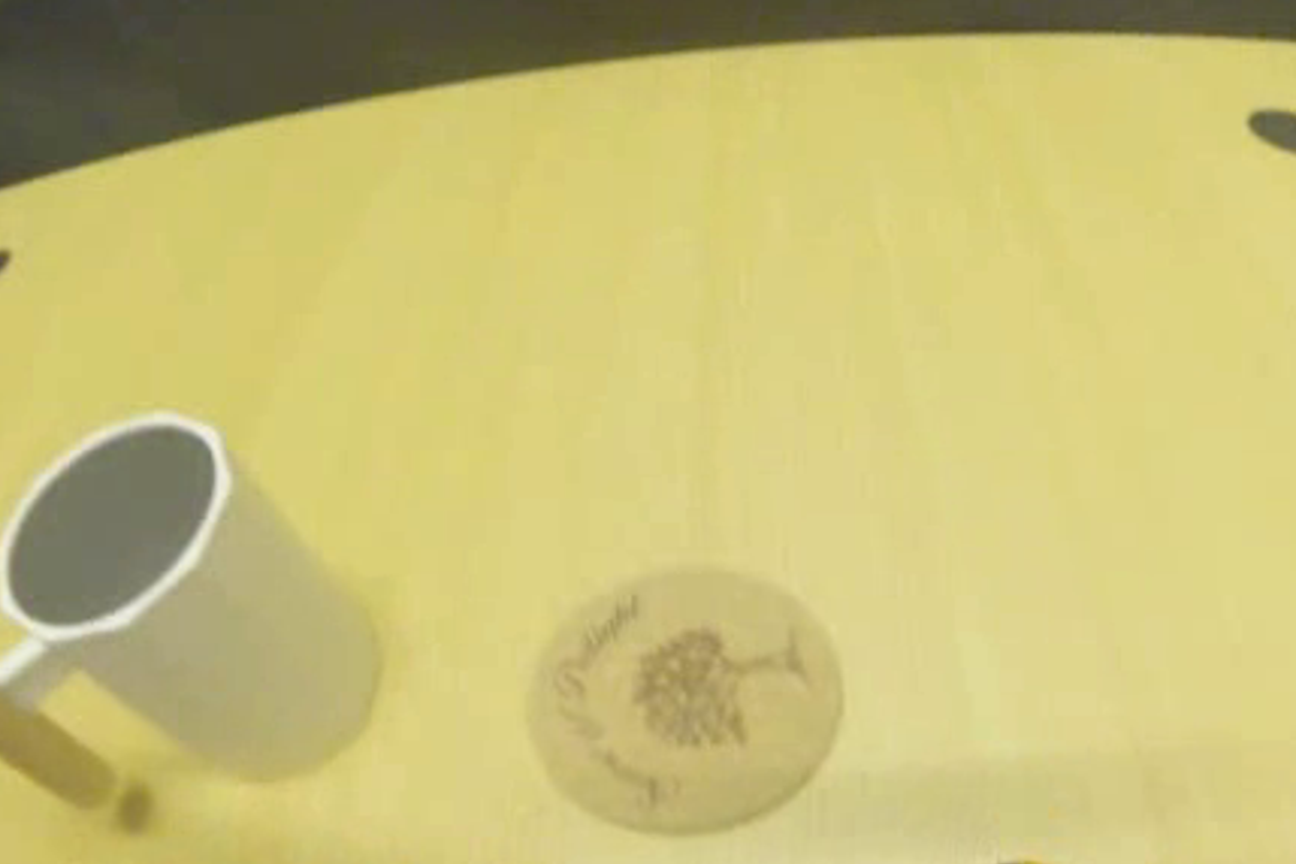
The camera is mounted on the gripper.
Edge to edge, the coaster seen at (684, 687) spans 91 millimeters.
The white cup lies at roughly 197 millimeters from the camera.
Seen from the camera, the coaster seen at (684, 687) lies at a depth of 284 millimeters.
